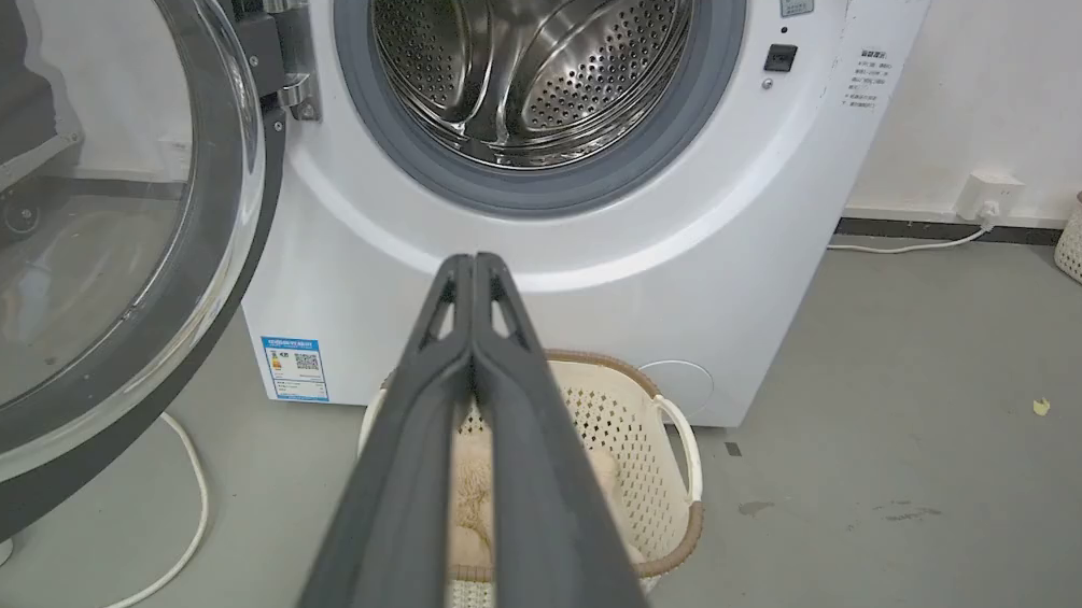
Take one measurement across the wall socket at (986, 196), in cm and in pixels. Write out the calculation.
Actual size ≈ 10.6 cm
Opposite edges: (964, 186), (1011, 209)
Size in the image = √((1011 - 964)² + (209 - 186)²) = 52 px
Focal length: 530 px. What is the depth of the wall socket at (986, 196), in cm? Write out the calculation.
Depth = focal length × actual size / size in the image = 530 × 10.6 / 52 = 108.0 cm
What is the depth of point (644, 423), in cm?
56.4
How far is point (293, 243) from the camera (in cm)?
54.1
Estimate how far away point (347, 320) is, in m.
0.595
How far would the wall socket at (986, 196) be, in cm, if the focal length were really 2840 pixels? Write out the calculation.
Depth = focal length × actual size / size in the image = 2840 × 10.6 / 52 = 578.9 cm
